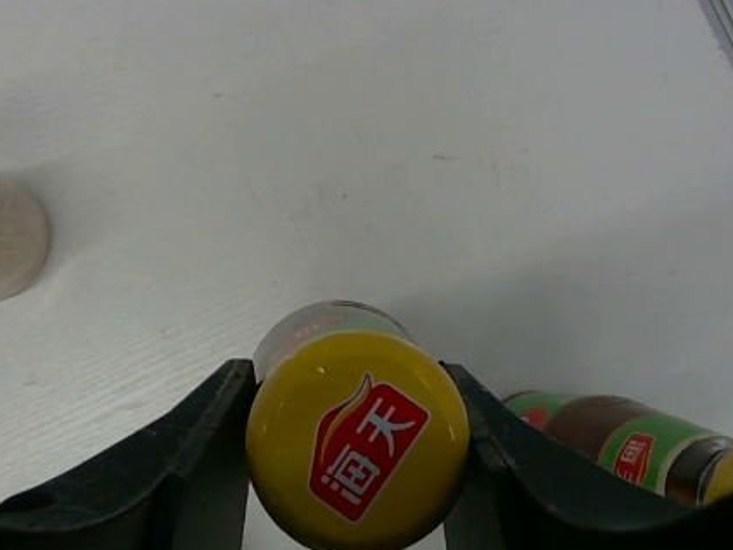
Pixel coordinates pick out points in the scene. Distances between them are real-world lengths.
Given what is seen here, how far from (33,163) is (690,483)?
0.319 meters

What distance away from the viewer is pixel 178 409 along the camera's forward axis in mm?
111

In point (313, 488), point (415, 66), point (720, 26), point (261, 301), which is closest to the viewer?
point (313, 488)

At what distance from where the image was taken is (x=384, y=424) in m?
0.097

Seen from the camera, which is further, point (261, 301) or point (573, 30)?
point (573, 30)

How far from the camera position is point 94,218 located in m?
0.337

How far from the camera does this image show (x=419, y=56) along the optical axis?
1.217ft

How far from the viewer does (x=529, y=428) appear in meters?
0.102

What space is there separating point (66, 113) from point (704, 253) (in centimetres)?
34.5

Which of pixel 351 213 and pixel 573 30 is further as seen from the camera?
pixel 573 30

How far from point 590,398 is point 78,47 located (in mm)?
302

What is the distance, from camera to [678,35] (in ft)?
1.283

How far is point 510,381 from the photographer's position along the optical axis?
1.146 ft

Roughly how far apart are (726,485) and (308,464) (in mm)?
123

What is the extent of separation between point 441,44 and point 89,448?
277mm

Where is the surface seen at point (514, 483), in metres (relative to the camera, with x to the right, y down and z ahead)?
(0.017, 0.025, 0.081)

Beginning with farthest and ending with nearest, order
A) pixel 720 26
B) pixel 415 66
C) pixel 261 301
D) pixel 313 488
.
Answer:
pixel 720 26 > pixel 415 66 > pixel 261 301 > pixel 313 488

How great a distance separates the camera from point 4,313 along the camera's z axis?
325 mm

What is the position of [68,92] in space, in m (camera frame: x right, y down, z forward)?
(-0.154, -0.094, 0.345)

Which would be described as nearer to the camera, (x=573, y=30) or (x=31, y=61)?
(x=31, y=61)

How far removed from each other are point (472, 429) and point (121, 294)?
268 millimetres

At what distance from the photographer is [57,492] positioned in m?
0.075

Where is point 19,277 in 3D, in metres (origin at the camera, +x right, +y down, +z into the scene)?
(-0.164, 0.001, 0.316)
